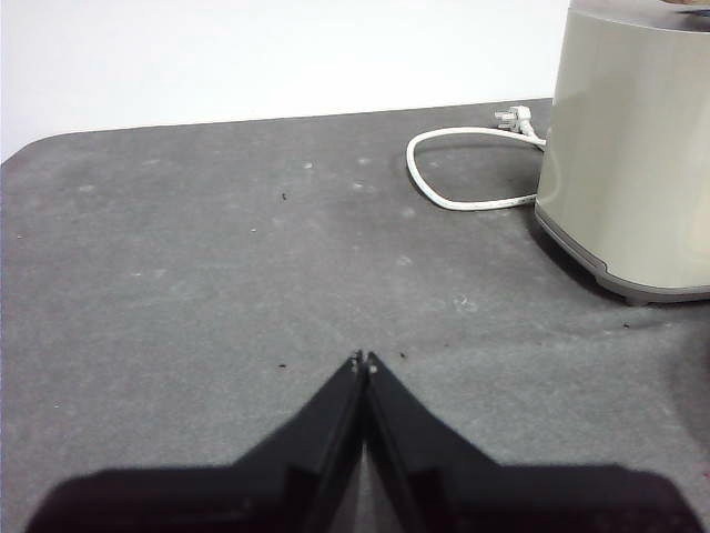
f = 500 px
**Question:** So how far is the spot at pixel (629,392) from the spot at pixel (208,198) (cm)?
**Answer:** 40.7

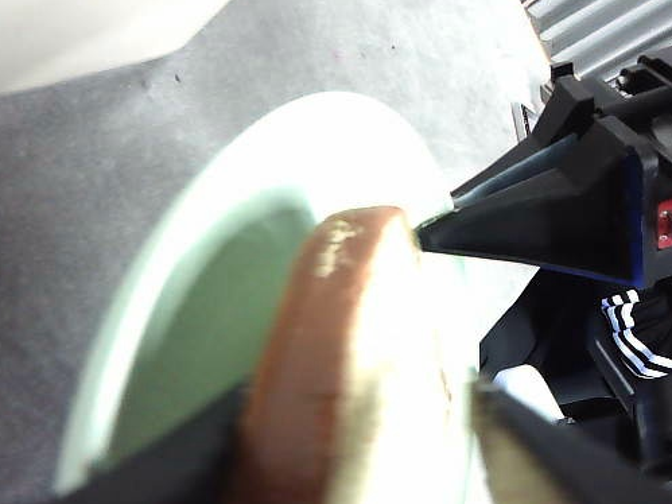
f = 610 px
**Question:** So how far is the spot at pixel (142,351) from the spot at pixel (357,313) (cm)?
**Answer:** 6.5

